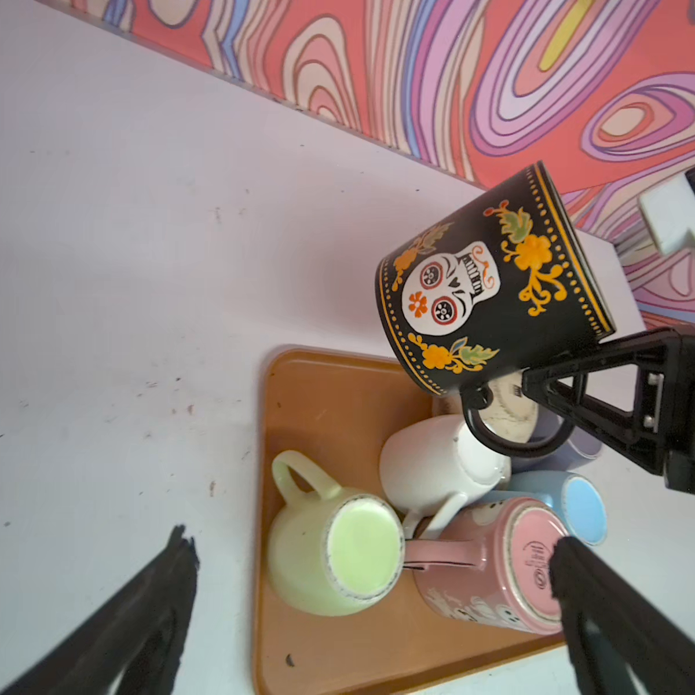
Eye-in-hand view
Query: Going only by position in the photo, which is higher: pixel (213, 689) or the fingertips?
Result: the fingertips
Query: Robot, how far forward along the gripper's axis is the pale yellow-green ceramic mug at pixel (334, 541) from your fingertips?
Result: 97 mm
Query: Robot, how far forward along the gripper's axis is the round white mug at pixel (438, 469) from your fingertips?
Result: 178 mm
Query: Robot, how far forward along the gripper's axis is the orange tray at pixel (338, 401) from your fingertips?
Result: 260 mm
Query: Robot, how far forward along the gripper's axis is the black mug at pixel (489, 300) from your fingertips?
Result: 135 mm
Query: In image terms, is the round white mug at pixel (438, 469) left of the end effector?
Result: no
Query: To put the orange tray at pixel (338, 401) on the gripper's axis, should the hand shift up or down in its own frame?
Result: down
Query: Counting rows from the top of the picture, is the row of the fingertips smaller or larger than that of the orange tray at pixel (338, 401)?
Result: larger
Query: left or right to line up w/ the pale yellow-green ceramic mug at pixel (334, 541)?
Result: left
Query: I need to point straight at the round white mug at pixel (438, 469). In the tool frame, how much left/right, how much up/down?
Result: 54 mm to the right / 144 mm down
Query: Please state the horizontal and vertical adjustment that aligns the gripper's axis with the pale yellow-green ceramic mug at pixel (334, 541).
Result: 24 mm to the left / 121 mm down
